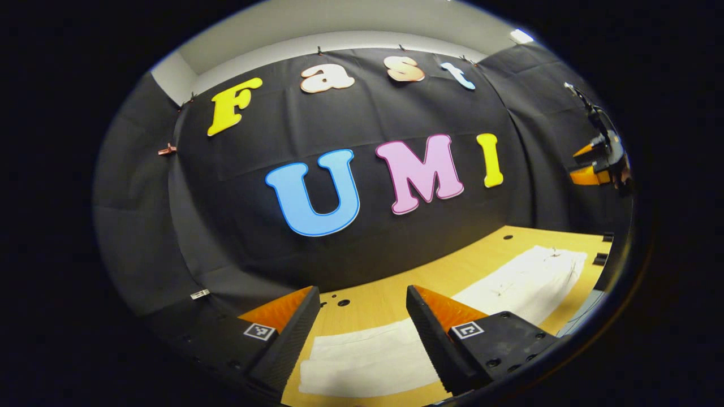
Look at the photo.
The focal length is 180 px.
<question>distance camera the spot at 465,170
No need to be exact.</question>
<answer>From where the picture was taken, the spot at 465,170 is about 27 in away.</answer>
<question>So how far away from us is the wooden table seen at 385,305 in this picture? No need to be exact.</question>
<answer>Seen from the camera, the wooden table seen at 385,305 lies at a depth of 21 in.</answer>
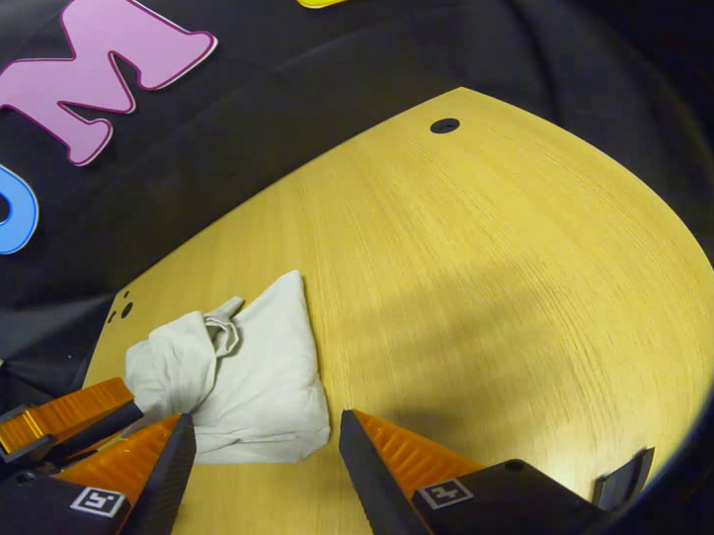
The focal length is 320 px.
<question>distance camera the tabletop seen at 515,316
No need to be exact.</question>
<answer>From where the picture was taken, the tabletop seen at 515,316 is about 10 in away.</answer>
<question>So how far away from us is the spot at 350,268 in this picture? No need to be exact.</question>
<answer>Seen from the camera, the spot at 350,268 lies at a depth of 15 in.</answer>
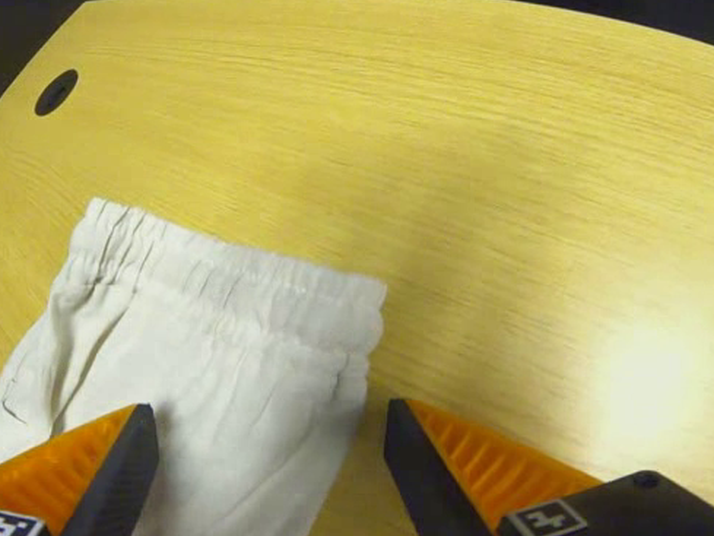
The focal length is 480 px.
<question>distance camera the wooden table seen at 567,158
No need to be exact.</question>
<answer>From where the picture was taken, the wooden table seen at 567,158 is about 7 in away.</answer>
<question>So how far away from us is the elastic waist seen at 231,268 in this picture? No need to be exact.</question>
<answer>Seen from the camera, the elastic waist seen at 231,268 lies at a depth of 8 in.</answer>
